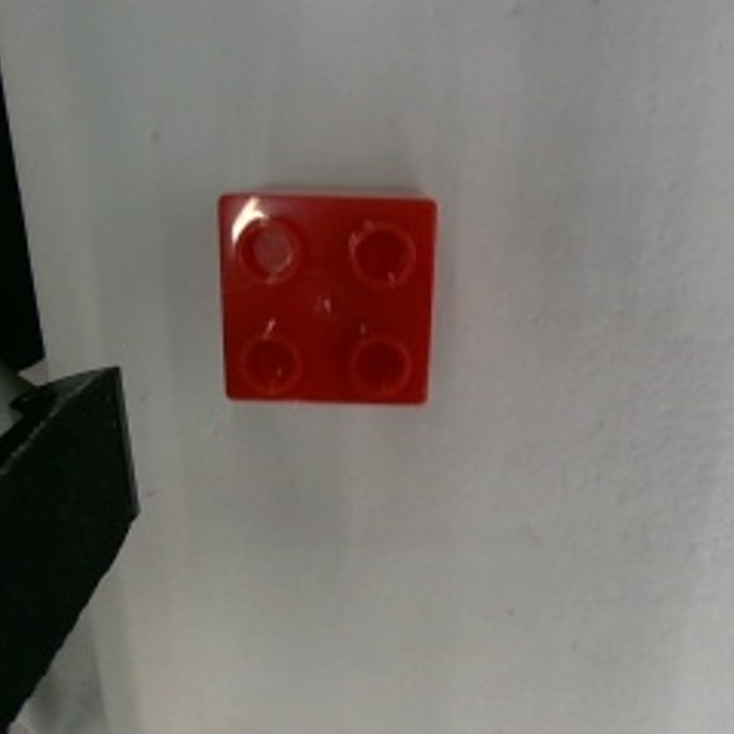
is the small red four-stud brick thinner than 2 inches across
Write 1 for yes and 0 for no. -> 1
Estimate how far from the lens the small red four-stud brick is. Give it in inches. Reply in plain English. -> About 3.9 inches.
